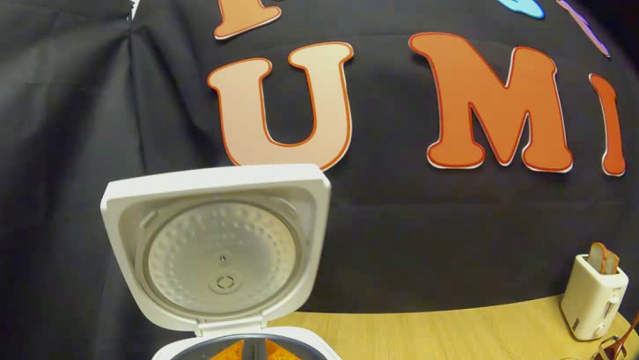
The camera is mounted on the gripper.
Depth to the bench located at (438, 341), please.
487 mm from the camera.
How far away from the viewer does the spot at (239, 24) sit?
It's 571 mm away.
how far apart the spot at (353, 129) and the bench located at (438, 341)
I get 534 mm.
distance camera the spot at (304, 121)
I'd estimate 555 mm.
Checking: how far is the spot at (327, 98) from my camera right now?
I'd estimate 531 mm.
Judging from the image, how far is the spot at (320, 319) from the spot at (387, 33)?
They're about 750 mm apart.
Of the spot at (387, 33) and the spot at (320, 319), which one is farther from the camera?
The spot at (320, 319) is the farther one.
